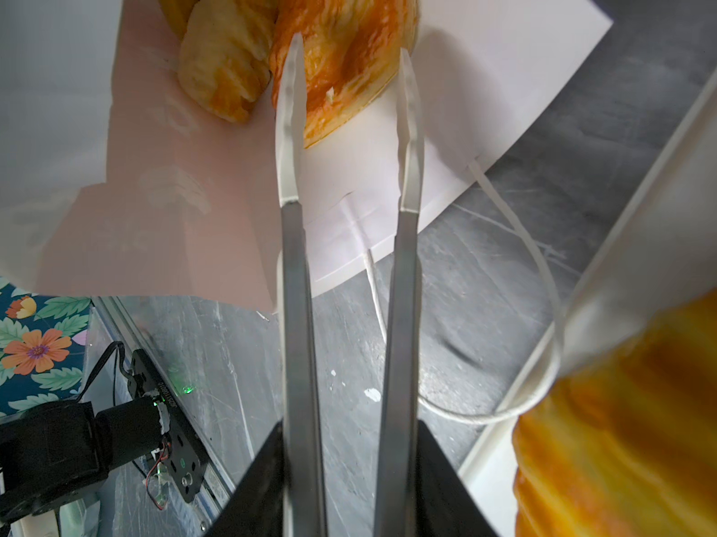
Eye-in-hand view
Question: Estimate how far the croissant @ (357, 35) sits to the left or right of the gripper tips. Roughly is fine.
Answer: 7 mm right

Question: Teleop check — nudging the hand 100 mm forward, would it still be short of the croissant @ (357, 35)?
A: No
B: Yes
Answer: B

Question: To get the croissant @ (357, 35) straight ahead of the gripper, up or down in its camera view?
A: up
B: down
Answer: A

